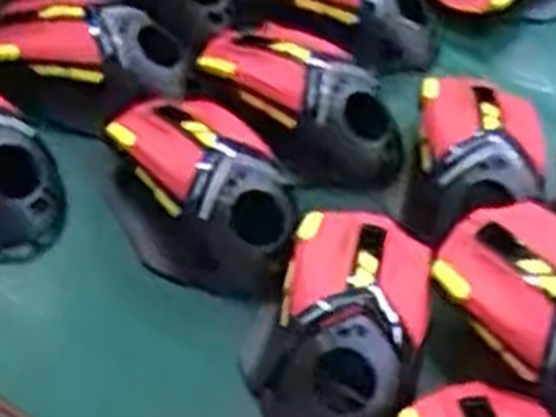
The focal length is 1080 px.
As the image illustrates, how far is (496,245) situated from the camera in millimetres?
479

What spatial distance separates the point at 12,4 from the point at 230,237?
0.197 m

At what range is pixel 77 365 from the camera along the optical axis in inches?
19.01

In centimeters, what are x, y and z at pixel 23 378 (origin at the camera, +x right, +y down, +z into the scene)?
(-11.1, 7.4, 47.5)

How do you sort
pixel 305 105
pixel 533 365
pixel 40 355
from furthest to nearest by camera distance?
pixel 305 105, pixel 40 355, pixel 533 365

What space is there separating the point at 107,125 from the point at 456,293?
0.651 feet

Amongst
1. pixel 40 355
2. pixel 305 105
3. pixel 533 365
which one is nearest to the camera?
pixel 533 365

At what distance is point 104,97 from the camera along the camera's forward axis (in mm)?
555

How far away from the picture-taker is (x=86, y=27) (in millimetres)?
565

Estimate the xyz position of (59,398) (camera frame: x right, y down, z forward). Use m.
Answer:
(-0.095, 0.082, 0.471)

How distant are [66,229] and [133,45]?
0.111 meters

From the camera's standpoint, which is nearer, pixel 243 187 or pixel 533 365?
pixel 533 365

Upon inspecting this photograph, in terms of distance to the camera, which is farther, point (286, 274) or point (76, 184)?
point (76, 184)

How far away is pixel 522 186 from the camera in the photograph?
20.17 inches

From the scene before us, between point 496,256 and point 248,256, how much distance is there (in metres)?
0.111

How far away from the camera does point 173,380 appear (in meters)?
0.473

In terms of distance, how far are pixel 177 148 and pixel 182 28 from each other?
0.338ft

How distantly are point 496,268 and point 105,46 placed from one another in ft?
0.766

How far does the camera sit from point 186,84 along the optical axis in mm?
572

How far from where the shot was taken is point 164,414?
46.7 centimetres

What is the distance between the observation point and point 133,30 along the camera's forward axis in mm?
573

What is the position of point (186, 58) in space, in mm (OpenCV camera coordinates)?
(-49, -80, 579)

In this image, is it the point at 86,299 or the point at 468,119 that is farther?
the point at 468,119
